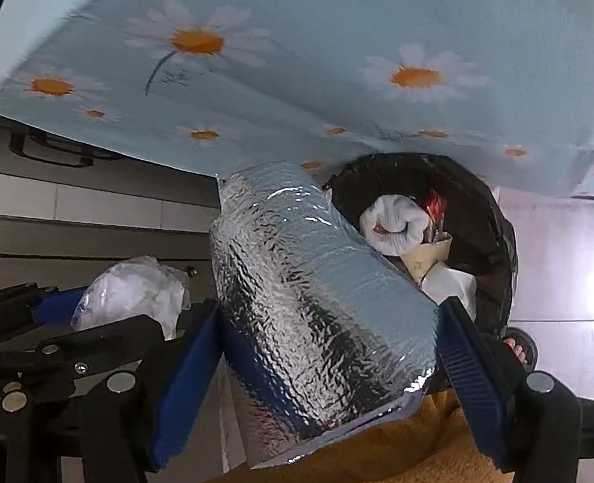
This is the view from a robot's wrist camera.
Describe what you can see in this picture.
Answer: Blue-padded gripper jaws are around a shiny silver foil pouch next to a black-lined bin with some trash in it, below a light blue cloth printed with daisies.
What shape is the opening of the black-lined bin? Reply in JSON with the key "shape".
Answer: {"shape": "round"}
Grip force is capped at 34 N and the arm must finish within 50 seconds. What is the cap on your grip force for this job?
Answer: My grip force is capped at 34 N.
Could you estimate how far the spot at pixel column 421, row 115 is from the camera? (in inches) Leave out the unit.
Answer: 8.4
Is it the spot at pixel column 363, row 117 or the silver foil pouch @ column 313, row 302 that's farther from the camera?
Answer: spot at pixel column 363, row 117
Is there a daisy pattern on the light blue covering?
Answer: Yes, it has daisies.
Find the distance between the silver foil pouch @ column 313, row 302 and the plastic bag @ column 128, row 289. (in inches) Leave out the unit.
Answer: 4.1
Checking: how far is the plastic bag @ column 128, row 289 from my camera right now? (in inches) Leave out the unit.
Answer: 6.3
